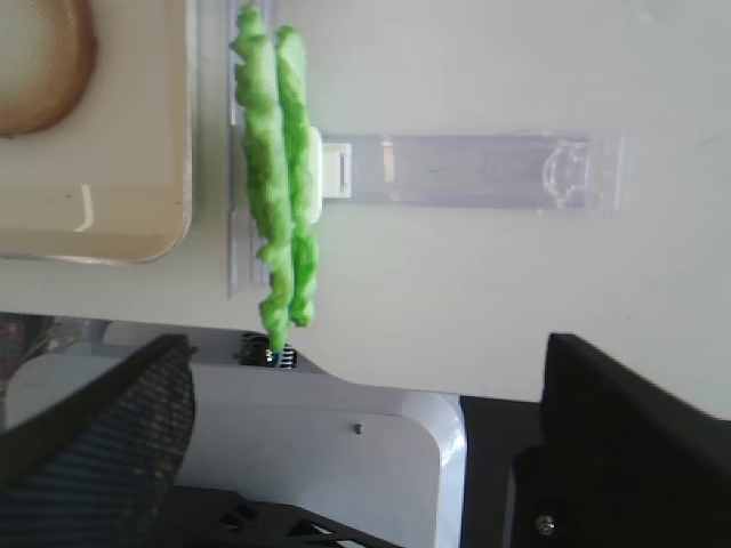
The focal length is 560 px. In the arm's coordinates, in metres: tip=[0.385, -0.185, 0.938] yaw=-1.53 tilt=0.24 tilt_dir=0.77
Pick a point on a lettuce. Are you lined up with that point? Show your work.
Lettuce: at (276, 182)
Where the gripper would land: (417, 244)
Gap right in the picture ≈ -0.031 m
Gap up in the picture ≈ 0.038 m
Picture right, in the arm's axes = (cos(yaw), sin(yaw)) = (cos(-1.53), sin(-1.53)) = (0.041, -0.999)
Picture up, in the arm's axes = (-sin(yaw), cos(yaw)) = (0.999, 0.041)
Move = gap right × picture right + gap up × picture up = -0.031 × (0.041, -0.999) + 0.038 × (0.999, 0.041) = (0.037, 0.033) m
Target = tip + move = (0.385, -0.185) + (0.037, 0.033) = (0.422, -0.152) m
Length of the move = √(0.037² + 0.033²) = 0.050 m
Lined up (within 0.02 m)? 0.050 ≥ 0.02, so no
